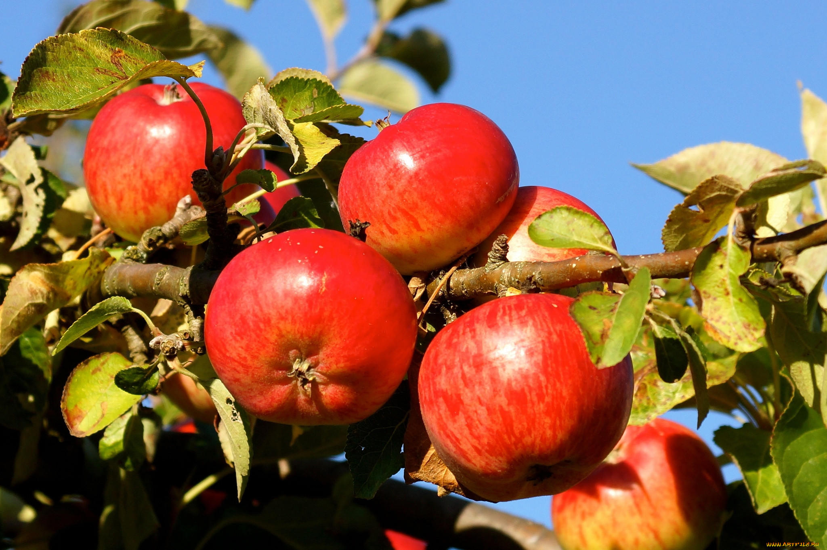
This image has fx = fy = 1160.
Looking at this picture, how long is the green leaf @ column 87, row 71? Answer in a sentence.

That's around 6.7 centimetres.

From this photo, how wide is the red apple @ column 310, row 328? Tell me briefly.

Best guess: 7.4 centimetres.

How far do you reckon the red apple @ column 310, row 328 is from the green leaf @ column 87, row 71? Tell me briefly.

Just about 12.3 centimetres.

